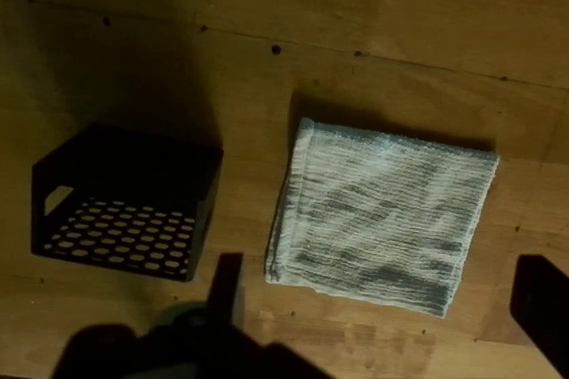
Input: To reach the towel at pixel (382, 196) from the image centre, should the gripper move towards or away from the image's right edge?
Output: Towards
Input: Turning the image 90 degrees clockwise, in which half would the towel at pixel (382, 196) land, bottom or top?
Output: Bottom
